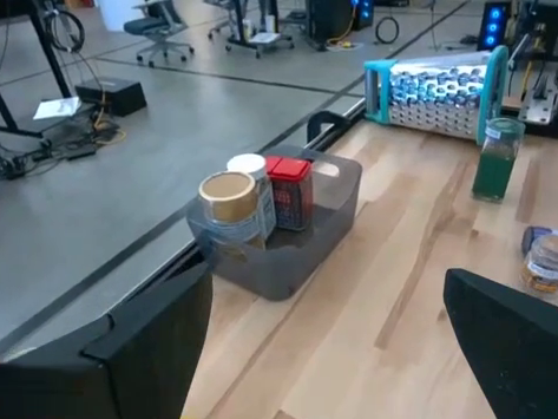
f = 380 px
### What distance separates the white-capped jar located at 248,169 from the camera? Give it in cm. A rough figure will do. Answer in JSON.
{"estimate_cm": 39}

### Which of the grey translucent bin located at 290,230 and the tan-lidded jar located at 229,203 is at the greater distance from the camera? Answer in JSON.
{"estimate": "grey translucent bin"}

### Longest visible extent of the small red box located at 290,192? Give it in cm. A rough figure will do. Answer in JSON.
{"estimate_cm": 8}

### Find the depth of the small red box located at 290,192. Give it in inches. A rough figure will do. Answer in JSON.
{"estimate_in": 16}

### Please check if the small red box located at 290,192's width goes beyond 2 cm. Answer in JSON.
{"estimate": true}

